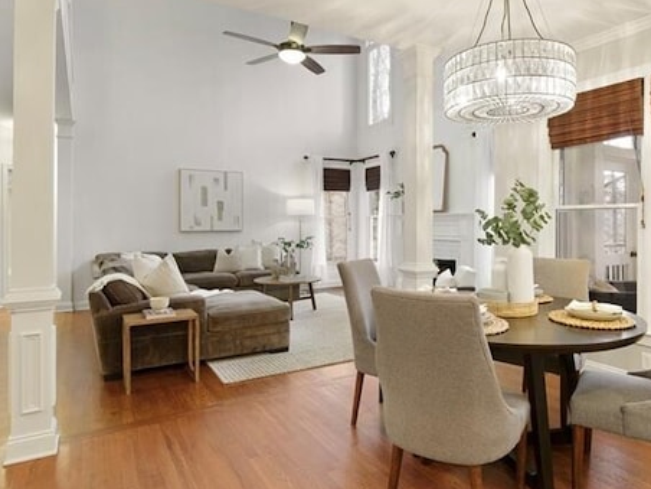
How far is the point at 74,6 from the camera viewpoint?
6.65 metres

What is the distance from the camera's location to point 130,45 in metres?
7.03

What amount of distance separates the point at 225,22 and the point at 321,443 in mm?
7213

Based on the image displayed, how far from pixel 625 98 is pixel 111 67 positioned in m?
6.68

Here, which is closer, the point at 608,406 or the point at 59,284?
the point at 608,406

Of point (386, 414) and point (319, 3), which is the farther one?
point (319, 3)

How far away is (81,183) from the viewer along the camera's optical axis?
681 cm

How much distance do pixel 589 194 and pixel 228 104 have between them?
591 cm

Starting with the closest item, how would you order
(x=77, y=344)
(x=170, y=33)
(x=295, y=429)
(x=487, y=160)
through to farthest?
(x=295, y=429) → (x=77, y=344) → (x=487, y=160) → (x=170, y=33)

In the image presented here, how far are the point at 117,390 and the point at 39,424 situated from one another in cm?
105

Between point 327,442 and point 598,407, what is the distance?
1435mm

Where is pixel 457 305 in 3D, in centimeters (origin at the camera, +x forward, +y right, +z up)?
(161, 47, -21)

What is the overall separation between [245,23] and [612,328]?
25.3ft

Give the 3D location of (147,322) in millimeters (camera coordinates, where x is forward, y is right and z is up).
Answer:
(3634, -1337, -583)

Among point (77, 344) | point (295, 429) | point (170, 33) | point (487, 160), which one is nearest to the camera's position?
point (295, 429)

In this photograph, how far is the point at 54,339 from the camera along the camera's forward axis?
261cm

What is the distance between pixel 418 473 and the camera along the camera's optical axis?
233cm

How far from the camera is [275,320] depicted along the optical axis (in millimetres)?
4425

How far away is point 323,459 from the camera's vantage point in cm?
250

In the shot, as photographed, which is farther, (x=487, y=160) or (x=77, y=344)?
(x=487, y=160)

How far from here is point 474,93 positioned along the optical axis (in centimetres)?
245

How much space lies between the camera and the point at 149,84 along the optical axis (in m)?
7.20

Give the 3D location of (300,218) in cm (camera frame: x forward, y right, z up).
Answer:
(849, -44, 48)
